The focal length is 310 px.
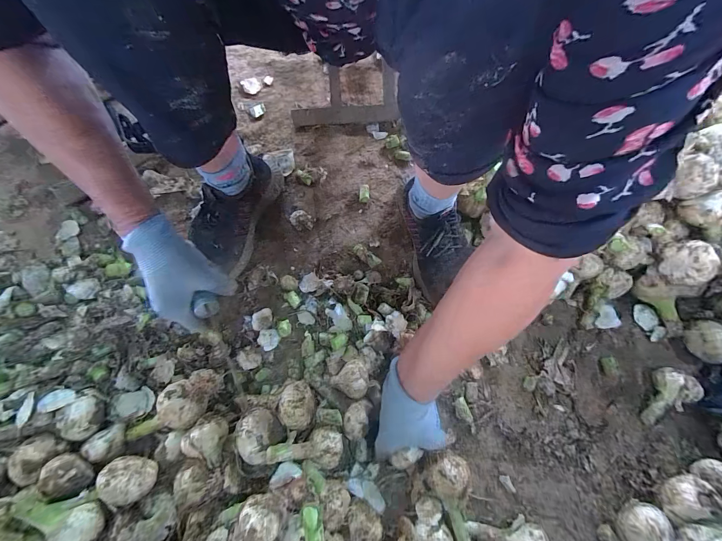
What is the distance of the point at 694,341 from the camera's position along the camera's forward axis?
0.448 m

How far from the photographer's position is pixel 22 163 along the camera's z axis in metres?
0.611

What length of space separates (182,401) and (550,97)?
1.502 feet

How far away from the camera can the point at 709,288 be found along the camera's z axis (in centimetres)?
47.1

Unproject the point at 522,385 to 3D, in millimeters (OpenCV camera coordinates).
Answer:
(240, 172, 454)

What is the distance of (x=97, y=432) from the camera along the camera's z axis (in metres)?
0.381

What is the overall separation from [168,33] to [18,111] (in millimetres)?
170

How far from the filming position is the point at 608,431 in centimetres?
43.3

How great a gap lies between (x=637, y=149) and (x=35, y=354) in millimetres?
641

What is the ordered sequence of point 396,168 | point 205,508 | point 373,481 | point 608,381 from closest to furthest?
point 205,508 < point 373,481 < point 608,381 < point 396,168

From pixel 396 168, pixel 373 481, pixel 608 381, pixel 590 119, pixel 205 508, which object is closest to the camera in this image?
pixel 590 119

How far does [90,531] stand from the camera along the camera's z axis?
0.304 meters

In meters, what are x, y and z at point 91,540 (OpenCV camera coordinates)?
(-0.267, 0.268, 0.303)

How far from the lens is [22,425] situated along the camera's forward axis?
354 millimetres

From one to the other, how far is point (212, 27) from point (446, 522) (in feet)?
1.831

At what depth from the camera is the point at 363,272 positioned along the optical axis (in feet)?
1.656

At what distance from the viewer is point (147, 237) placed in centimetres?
31.2

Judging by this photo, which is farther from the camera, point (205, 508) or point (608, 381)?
point (608, 381)

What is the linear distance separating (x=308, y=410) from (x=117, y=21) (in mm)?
406

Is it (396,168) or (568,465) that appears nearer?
(568,465)

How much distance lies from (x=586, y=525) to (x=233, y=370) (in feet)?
1.680

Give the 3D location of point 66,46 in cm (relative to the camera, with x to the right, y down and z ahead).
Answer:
(-22.2, -16.9, 23.0)

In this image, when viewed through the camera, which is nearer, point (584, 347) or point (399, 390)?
point (399, 390)
